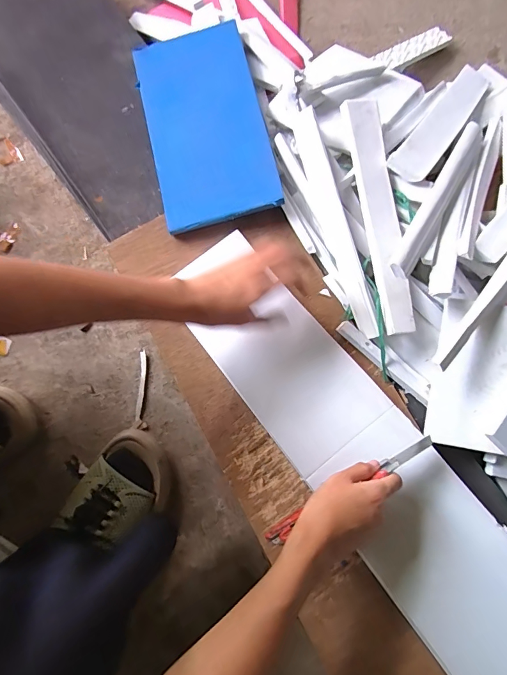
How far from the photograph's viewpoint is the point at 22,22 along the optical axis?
0.580m

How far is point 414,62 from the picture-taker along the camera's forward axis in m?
0.616

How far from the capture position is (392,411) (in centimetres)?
44.6

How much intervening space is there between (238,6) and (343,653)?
34.81 inches

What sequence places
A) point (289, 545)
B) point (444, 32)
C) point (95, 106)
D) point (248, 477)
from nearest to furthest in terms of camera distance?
point (289, 545) < point (248, 477) < point (95, 106) < point (444, 32)

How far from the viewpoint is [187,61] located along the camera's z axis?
0.537 metres

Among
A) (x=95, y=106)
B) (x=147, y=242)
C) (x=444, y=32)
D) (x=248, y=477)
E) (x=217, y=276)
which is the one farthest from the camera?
(x=444, y=32)

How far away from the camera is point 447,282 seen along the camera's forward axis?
416 millimetres

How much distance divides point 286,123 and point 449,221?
9.59 inches

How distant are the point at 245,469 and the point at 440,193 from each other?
0.393 meters

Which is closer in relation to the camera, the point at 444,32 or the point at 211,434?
the point at 211,434

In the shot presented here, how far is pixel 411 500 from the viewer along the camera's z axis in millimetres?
425

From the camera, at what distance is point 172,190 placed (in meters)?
0.519

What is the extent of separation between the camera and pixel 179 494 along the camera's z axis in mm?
515

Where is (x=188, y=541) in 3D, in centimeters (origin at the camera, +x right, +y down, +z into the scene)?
(-8.6, 26.8, 50.6)

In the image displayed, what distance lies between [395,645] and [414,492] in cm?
16.5

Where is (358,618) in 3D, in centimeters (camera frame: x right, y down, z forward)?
(11.5, 30.8, 42.3)

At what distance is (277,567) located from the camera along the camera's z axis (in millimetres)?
320

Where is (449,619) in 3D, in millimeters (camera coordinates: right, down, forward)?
(204, 294, 404)

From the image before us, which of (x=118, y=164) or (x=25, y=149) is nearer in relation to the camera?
(x=118, y=164)

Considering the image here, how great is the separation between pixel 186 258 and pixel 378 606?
18.15 inches

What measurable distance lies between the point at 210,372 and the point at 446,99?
49.6 centimetres

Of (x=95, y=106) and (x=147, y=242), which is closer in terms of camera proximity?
(x=147, y=242)
